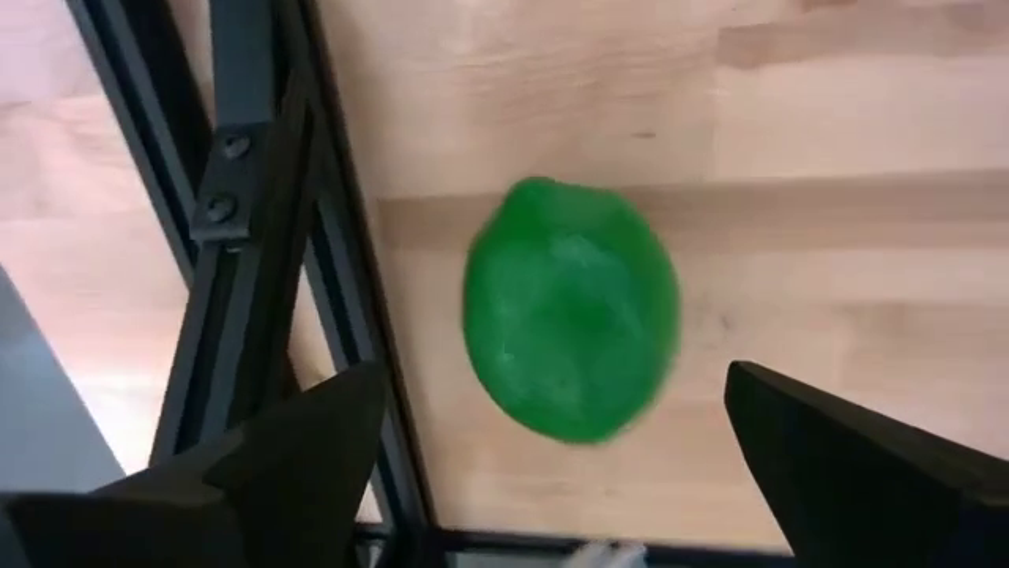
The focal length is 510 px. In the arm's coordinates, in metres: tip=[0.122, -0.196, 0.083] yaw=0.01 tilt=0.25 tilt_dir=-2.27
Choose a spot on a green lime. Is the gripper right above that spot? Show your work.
Green lime: at (571, 308)
Going straight down, the gripper lands at: (565, 303)
Offset right in the picture ≈ 0.001 m
Offset up in the picture ≈ -0.001 m
Picture right, in the arm's axes = (cos(yaw), sin(yaw)) = (cos(0.01), sin(0.01)) = (1.000, 0.010)
Picture up, in the arm's axes = (-sin(yaw), cos(yaw)) = (-0.010, 1.000)
Move = offset right × picture right + offset up × picture up = 0.001 × (1.000, 0.010) + (-0.001) × (-0.010, 1.000) = (0.001, -0.001) m
Goal = tip + move = (0.122, -0.196) + (0.001, -0.001) = (0.123, -0.197) m
Distance to move = √(0.001² + (-0.001)²) = 0.001 m
Lined up (within 0.02 m)? 0.001 < 0.02, so yes
